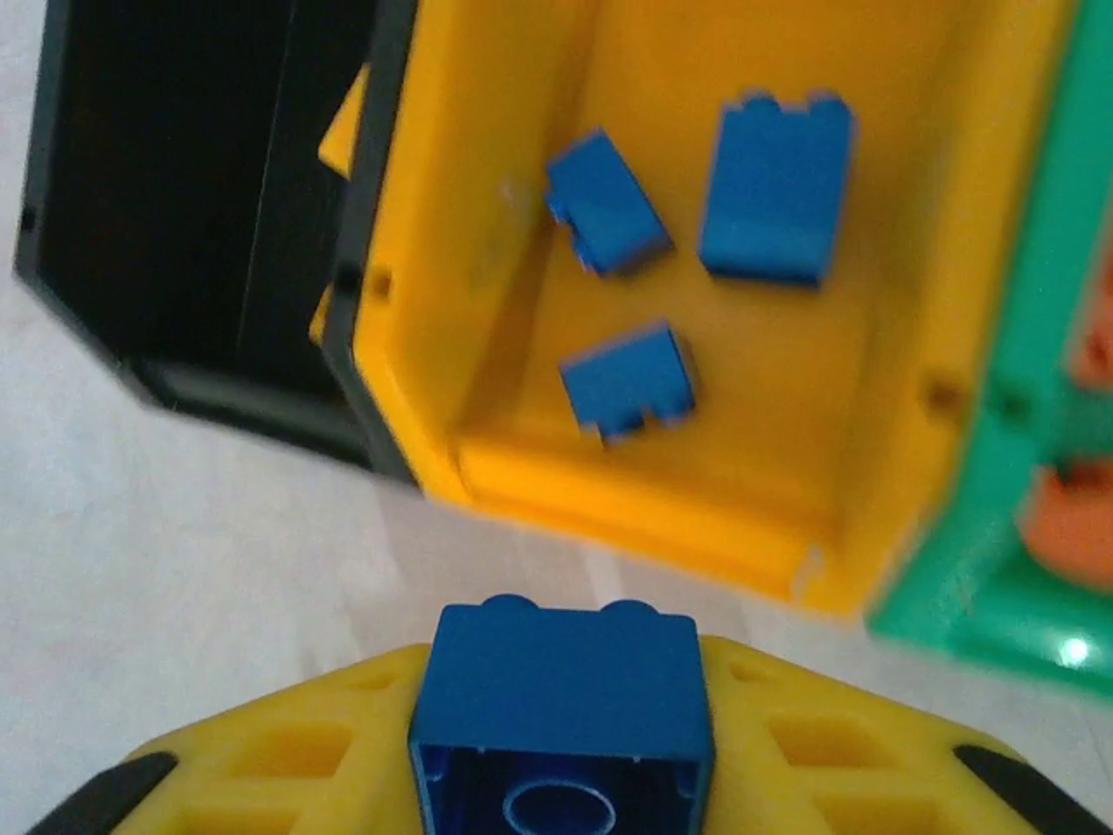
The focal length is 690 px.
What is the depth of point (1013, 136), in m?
0.110
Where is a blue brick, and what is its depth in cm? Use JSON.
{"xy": [562, 721], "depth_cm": 6.9}
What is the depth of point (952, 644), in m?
0.150
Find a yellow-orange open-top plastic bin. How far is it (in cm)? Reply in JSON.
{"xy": [809, 461], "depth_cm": 19.3}
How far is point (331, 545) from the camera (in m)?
0.257
